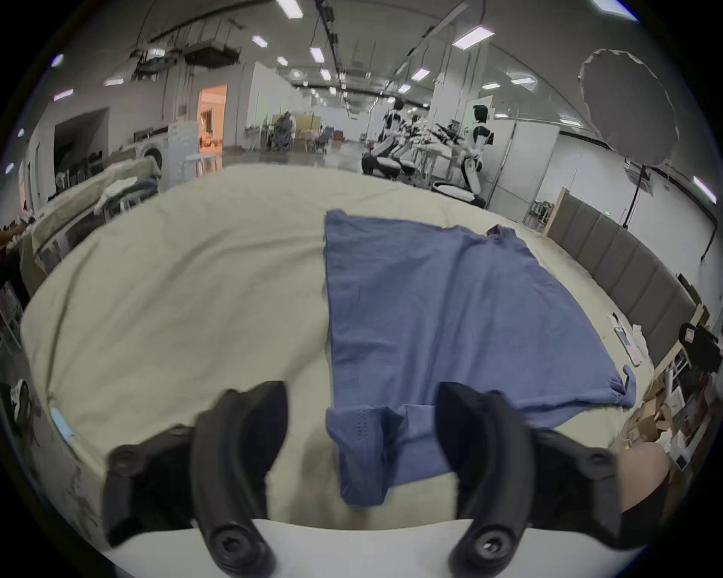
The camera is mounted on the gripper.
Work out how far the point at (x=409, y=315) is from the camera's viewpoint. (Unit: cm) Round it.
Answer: 23 centimetres
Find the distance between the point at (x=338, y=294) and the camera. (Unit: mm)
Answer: 230 millimetres
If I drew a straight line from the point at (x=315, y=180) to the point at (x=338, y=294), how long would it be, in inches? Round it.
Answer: 24 inches
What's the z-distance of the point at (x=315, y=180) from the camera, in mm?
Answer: 684 millimetres
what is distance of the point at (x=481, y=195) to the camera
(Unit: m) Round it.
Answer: 3.27 metres
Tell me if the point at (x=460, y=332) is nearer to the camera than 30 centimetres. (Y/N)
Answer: Y
